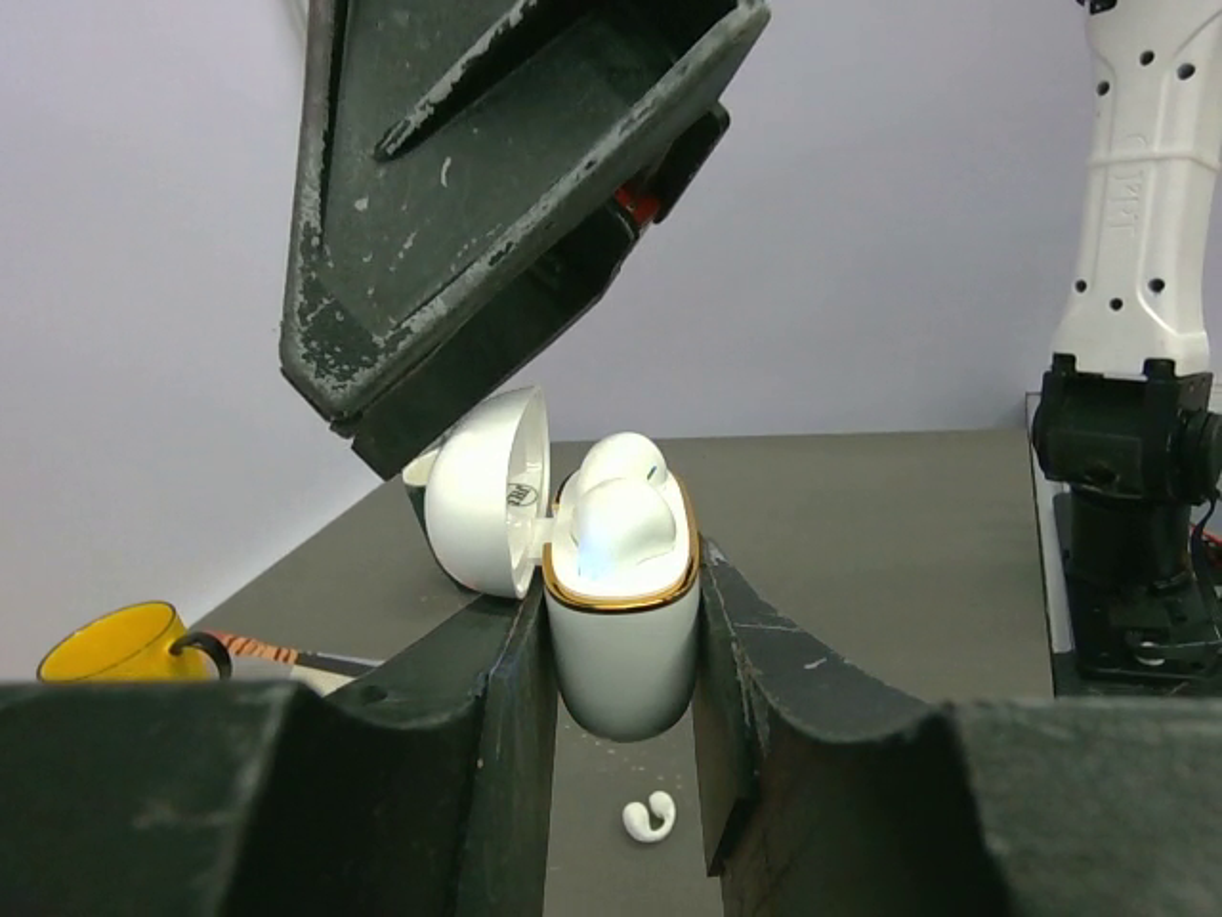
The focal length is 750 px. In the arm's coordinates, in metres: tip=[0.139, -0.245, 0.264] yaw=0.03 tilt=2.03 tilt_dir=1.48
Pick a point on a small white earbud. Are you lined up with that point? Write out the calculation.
Small white earbud: at (638, 826)
Going straight down, the gripper lands: below the image
Error right in the image ≈ -0.053 m
Error up in the image ≈ 0.150 m
Image right, in the arm's axes = (cos(yaw), sin(yaw)) = (cos(0.03), sin(0.03)) = (1.000, 0.030)
Image up, in the arm's axes = (-sin(yaw), cos(yaw)) = (-0.030, 1.000)
Move = error right · image right + error up · image up = -0.053 · (1.000, 0.030) + 0.150 · (-0.030, 1.000) = (-0.057, 0.148) m
Target = tip + move = (0.139, -0.245) + (-0.057, 0.148) = (0.082, -0.097) m
Length of the move = √((-0.057)² + 0.148²) = 0.159 m
Lined up (within 0.02 m)? 0.159 ≥ 0.02, so no
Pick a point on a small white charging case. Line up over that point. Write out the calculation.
Small white charging case: at (613, 545)
Going straight down, the gripper lands: below the image
Error right in the image ≈ 0.005 m
Error up in the image ≈ -0.038 m (as if seen from straight overhead; perspective puts the point's pixel above the landing spot)
Image right, in the arm's axes = (cos(yaw), sin(yaw)) = (cos(0.03), sin(0.03)) = (1.000, 0.030)
Image up, in the arm's axes = (-sin(yaw), cos(yaw)) = (-0.030, 1.000)
Move = error right · image right + error up · image up = 0.005 · (1.000, 0.030) + (-0.038) · (-0.030, 1.000) = (0.006, -0.038) m
Target = tip + move = (0.139, -0.245) + (0.006, -0.038) = (0.145, -0.283) m
Length of the move = √(0.006² + (-0.038)²) = 0.038 m
Lined up already (within 0.02 m)? 0.038 ≥ 0.02, so no
